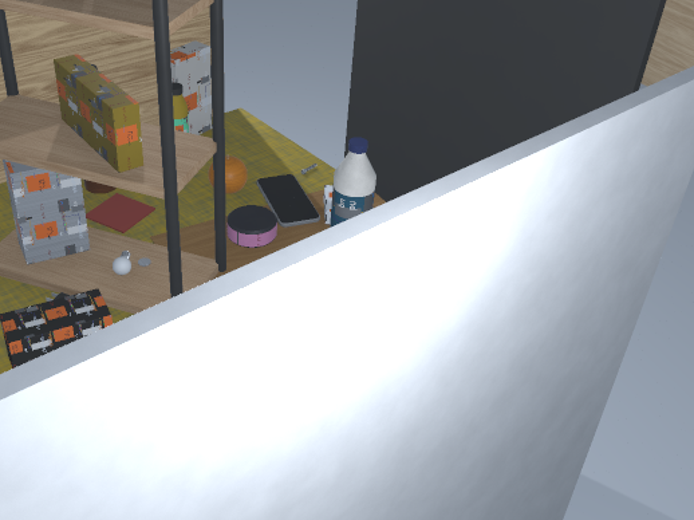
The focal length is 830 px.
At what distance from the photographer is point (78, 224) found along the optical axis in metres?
1.29

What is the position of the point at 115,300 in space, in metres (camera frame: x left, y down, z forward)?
(0.345, 0.061, 1.237)

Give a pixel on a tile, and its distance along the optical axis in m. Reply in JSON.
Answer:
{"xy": [119, 212], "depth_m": 1.442}

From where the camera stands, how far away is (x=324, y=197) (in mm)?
1488

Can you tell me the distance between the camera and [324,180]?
1583 millimetres

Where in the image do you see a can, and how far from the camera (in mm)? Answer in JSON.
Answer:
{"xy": [252, 225], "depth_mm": 1383}

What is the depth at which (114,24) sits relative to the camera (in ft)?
3.16

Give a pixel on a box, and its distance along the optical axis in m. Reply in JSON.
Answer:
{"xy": [47, 212], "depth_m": 1.252}

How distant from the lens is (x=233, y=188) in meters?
1.49

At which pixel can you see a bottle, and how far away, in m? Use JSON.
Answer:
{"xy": [353, 184], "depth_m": 1.308}

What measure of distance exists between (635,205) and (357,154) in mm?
455

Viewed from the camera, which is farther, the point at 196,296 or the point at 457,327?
the point at 457,327

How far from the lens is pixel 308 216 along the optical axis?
1464 millimetres

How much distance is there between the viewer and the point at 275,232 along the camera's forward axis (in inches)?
55.29

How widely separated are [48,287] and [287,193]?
46.0 centimetres

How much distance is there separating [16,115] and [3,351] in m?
0.34

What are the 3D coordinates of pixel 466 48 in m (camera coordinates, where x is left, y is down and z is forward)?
(-0.244, -0.430, 1.698)

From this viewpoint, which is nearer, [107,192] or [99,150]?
[99,150]

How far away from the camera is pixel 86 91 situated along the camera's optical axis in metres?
1.10

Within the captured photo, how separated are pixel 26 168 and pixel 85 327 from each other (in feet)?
0.89

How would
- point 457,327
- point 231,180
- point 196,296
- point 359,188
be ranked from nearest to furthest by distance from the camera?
point 196,296
point 457,327
point 359,188
point 231,180
